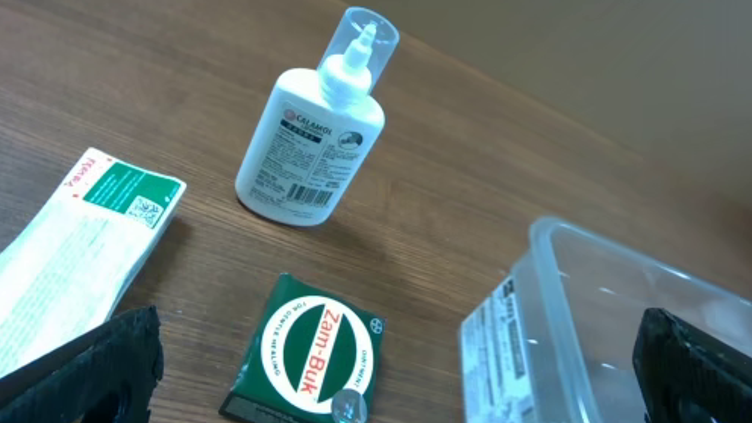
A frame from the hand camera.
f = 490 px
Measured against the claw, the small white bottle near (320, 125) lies left.
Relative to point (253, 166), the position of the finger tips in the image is lower.
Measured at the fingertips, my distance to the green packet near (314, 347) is 0.152 m.
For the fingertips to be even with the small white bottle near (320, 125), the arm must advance 0.170 m.
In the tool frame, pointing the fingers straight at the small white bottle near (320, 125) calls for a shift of 0.043 m to the left and 0.026 m down.
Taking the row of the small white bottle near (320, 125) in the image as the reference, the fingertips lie below it.
